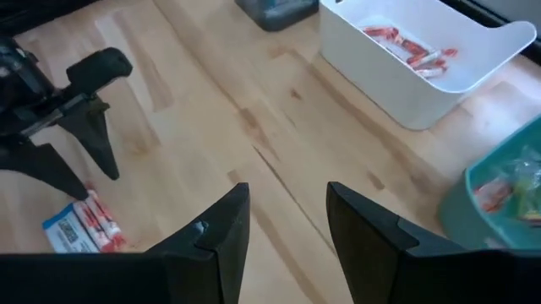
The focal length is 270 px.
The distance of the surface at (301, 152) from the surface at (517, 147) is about 22.4 cm.
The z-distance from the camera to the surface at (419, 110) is 27.9 cm.
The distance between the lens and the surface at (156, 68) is 38.5 cm.
